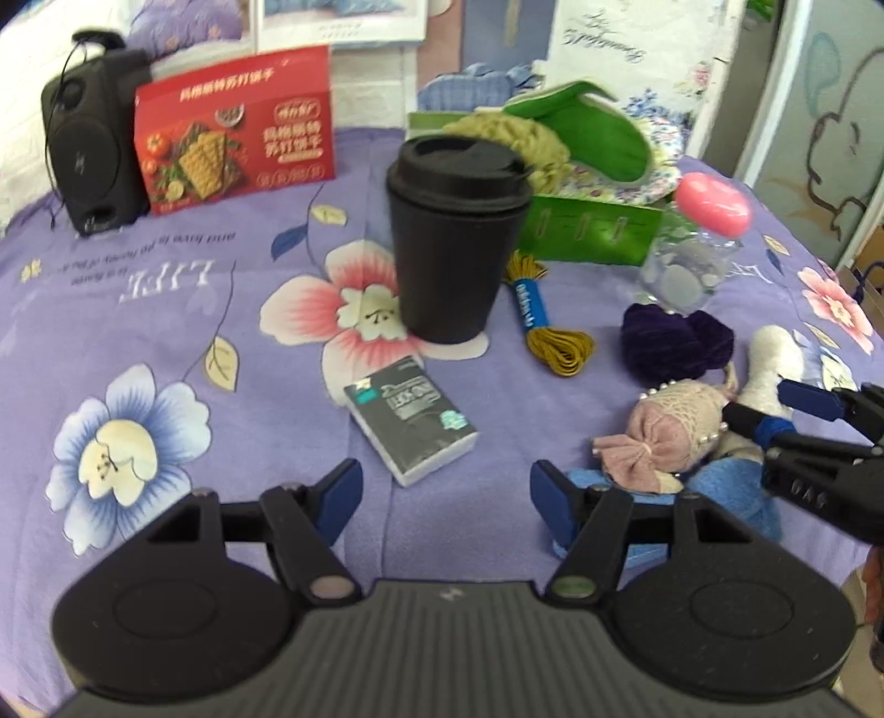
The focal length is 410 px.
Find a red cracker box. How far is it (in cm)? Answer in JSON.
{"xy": [238, 131], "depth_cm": 33.7}
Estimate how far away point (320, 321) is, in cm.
27.4
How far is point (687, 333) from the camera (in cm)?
23.7
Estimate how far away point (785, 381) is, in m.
0.210
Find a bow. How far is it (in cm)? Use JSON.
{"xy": [642, 454], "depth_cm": 19.5}
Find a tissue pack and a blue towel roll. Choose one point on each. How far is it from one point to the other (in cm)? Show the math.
Tissue pack: pixel (412, 429), depth ≈ 20.2 cm
Blue towel roll: pixel (736, 492), depth ≈ 16.8 cm
Difference in the image plane ≈ 16.8 cm
Depth difference = 20.2 - 16.8 = 3.4 cm
Straight-line distance = √(difference in the image plane² + depth difference²) = √(16.8² + 3.4²) = 17.1 cm
